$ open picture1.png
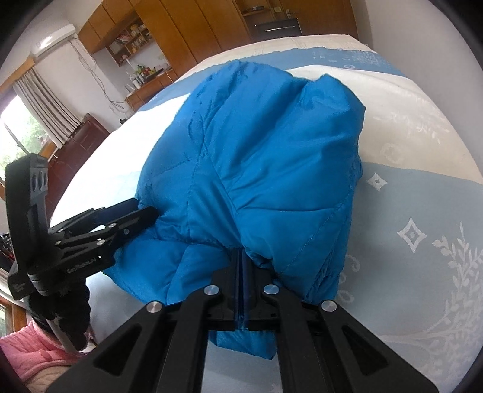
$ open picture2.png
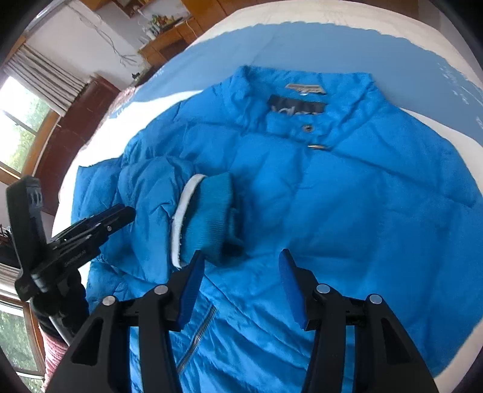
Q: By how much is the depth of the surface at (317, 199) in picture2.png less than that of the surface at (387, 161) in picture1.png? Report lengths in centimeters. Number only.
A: 3.4
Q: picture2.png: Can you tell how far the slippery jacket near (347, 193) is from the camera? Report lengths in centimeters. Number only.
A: 10.4
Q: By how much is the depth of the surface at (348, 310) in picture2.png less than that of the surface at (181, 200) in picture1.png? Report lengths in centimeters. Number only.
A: 7.1
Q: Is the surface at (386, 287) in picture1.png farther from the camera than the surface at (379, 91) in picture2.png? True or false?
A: False
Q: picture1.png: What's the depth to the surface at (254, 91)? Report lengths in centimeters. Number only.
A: 12.0
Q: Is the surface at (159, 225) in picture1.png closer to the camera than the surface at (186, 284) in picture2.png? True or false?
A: False
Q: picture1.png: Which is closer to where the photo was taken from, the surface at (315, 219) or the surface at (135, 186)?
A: surface at (315, 219)
